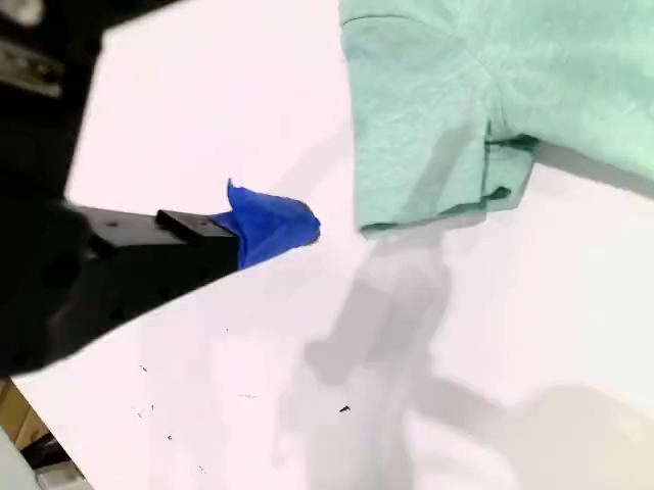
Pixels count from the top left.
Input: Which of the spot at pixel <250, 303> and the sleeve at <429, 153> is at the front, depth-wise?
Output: the sleeve at <429, 153>
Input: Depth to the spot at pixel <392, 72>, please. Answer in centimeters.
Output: about 15.1 centimeters
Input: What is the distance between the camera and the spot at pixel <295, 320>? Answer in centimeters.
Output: about 17.5 centimeters
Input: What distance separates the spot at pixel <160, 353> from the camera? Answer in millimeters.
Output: about 233 millimeters
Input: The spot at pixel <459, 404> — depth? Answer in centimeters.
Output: about 13.0 centimeters
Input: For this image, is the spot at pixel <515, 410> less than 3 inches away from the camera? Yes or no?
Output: no
